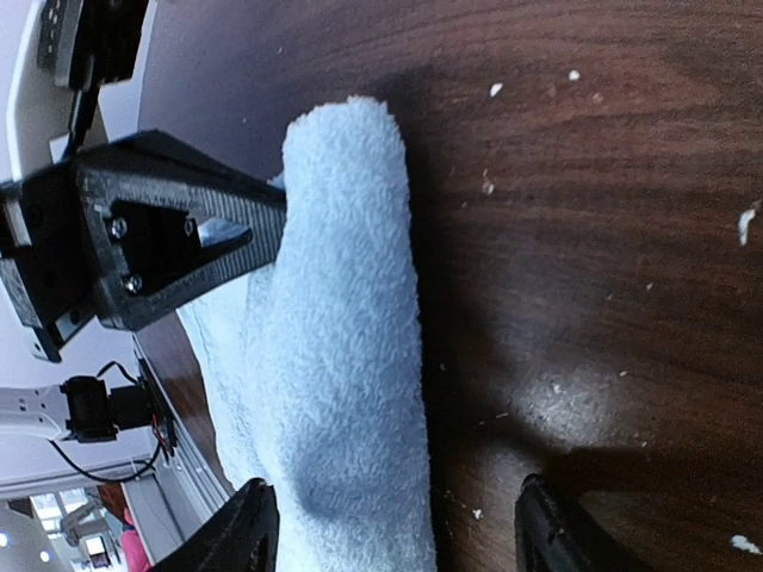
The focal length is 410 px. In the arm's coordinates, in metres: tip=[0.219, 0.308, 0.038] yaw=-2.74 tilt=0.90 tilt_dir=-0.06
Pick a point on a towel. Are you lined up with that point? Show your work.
Towel: pixel (305, 344)
Spot straight below the gripper: (464, 463)
Gap right in the image ≈ -0.020 m
Gap up in the image ≈ 0.039 m
Image right, in the arm's axes = (cos(yaw), sin(yaw)) = (cos(-2.74), sin(-2.74)) = (-0.920, -0.391)
Image up, in the arm's axes = (-sin(yaw), cos(yaw)) = (0.391, -0.920)
Move = gap right × image right + gap up × image up = -0.020 × (-0.920, -0.391) + 0.039 × (0.391, -0.920) = (0.034, -0.028) m
Target = tip + move = (0.219, 0.308) + (0.034, -0.028) = (0.253, 0.280) m
Distance to move = √(0.034² + (-0.028)²) = 0.044 m
Lined up (within 0.02 m)? 0.044 ≥ 0.02, so no
